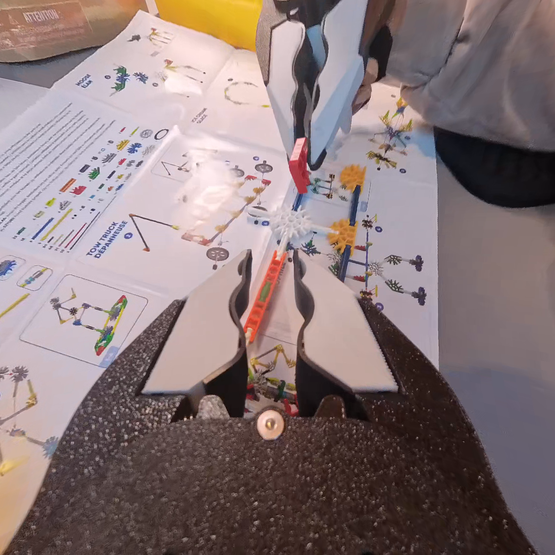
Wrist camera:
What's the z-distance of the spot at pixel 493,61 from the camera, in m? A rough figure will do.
0.20
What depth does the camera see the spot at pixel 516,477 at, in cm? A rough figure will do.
14
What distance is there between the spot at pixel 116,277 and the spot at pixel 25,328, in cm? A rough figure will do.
6
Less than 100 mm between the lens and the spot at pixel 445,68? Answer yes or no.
no
